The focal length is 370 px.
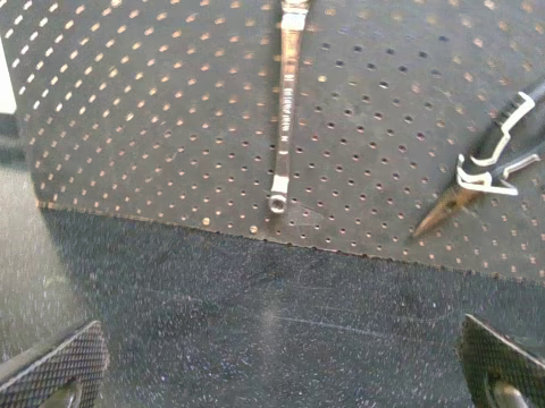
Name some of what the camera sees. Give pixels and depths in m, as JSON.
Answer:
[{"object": "wrench", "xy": [284, 108], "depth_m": 0.324}]

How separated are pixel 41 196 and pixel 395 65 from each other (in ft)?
1.335

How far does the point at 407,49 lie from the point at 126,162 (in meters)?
0.290

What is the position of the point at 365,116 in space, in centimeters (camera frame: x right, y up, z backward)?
(8.1, 7.7, -32.2)

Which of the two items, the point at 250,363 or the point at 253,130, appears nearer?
the point at 250,363

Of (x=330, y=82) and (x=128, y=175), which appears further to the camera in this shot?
(x=128, y=175)

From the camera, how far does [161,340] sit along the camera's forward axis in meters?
0.282

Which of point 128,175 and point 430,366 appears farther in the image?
point 128,175

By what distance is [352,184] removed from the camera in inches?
13.85

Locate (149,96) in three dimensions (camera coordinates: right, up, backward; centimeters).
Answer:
(-11.8, 10.3, -35.1)

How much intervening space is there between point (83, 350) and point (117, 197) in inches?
13.64

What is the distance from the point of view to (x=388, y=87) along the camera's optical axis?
30.8cm

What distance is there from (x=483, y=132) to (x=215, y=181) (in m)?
0.250

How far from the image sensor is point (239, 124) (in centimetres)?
34.7

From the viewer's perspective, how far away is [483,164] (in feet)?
0.999

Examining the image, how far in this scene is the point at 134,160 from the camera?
1.262 ft

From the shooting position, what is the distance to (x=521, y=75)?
285 millimetres

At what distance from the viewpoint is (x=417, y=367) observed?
27.5 cm
